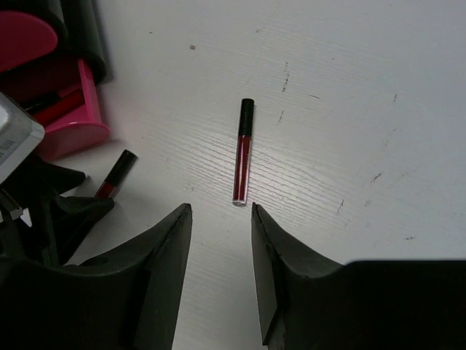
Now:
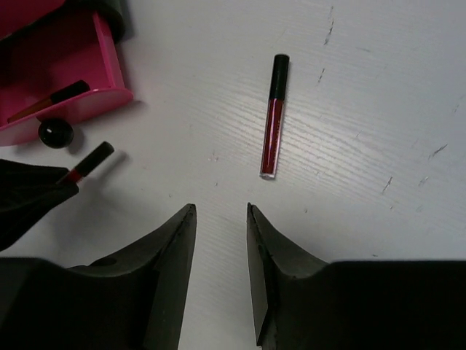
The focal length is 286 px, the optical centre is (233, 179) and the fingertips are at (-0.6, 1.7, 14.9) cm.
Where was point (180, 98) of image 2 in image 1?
[157, 134]
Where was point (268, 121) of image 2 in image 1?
[238, 154]
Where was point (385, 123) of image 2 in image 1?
[335, 155]
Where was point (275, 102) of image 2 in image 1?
[244, 138]
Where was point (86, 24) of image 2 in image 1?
[69, 69]
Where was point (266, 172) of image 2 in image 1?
[238, 199]
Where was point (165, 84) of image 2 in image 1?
[142, 122]
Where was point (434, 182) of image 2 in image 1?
[376, 202]
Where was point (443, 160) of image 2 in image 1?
[381, 184]
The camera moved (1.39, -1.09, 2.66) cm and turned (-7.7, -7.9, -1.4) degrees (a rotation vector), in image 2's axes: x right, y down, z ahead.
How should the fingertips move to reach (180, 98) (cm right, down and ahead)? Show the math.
Match in image 1: (157, 134)
Lens distortion: small
Corrected for the turn = (157, 134) rotated by (7.7, 7.9, 1.4) degrees = (198, 94)
Shift in x = 198 - 180 = 18 px
Pixels from centre = 198 - 233 = -35 px
Depth = (focal length * move right - pixels from centre * move ahead) / shift = (286 * 1.39 - (-35) * 2.66) / 18 = (397.54 - (-93.1)) / 18 = 490.64 / 18 = 27.3 cm
Right of the camera = (x - centre x) * depth / focal length = (180 - 233) * 27.3 / 286 = -5.1 cm
Down from the camera = (y - centre y) * depth / focal length = (98 - 179) * 27.3 / 286 = -7.7 cm
Offset = (right, down, depth) - fingertips = (-5.1, -7.7, 27.3) - (-0.6, 1.7, 14.9) = (-4.5, -9.4, 12.4) cm
Between the fingers? no
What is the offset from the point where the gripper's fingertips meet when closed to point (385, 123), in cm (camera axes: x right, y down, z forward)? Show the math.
Match in image 1: (335, 155)
Lens distortion: small
Corrected for the turn = (335, 155) rotated by (7.7, 7.9, 1.4) degrees = (386, 116)
Shift in y = 116 - 123 = -7 px, too small to triangulate
Estimated depth ~ 22.4 cm
Right of the camera ~ 12.1 cm
Down from the camera ~ -4.4 cm
Offset = (right, down, depth) - fingertips = (12.1, -4.4, 22.4) - (-0.6, 1.7, 14.9) = (12.7, -6.1, 7.5) cm
Between the fingers? no
